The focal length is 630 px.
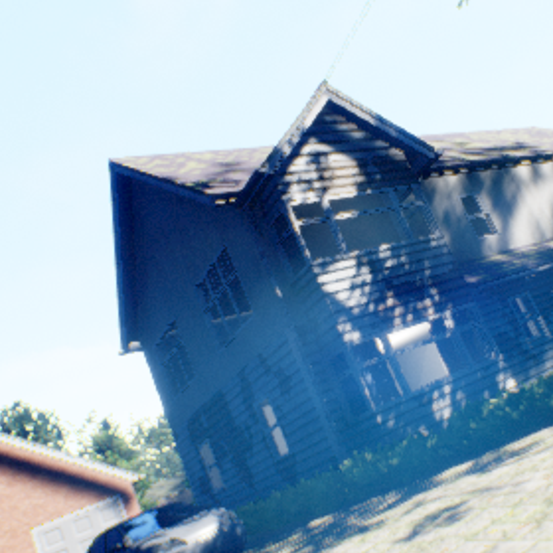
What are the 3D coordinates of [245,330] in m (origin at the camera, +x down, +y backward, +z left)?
(1.38, -16.35, 0.63)

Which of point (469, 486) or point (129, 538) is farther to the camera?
point (129, 538)

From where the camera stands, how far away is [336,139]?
16.0 m

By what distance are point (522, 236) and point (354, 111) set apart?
23.5 ft

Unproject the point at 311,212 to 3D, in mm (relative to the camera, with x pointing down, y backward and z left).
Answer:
(-2551, -25451, -1558)

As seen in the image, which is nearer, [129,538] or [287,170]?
[129,538]

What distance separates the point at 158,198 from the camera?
19552mm

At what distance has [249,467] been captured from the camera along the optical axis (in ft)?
58.6

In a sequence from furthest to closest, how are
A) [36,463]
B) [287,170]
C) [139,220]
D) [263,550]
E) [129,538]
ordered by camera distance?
[36,463] > [139,220] > [287,170] > [129,538] > [263,550]

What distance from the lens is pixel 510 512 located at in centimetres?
605

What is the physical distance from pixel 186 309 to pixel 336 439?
7419 mm

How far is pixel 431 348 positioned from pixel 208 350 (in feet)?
34.6

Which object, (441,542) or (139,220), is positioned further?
(139,220)

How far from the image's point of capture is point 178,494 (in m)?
78.2

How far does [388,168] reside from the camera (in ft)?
53.4

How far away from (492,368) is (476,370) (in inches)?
20.4

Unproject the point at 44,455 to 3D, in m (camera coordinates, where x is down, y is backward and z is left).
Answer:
(7.61, -29.25, 9.44)

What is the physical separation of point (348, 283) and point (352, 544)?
7376 millimetres

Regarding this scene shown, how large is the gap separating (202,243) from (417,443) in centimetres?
844

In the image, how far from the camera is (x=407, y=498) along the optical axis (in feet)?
30.2

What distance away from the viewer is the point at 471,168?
18.9 metres

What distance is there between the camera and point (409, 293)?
14793mm

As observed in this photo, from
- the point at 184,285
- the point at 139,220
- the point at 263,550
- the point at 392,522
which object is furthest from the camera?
the point at 139,220
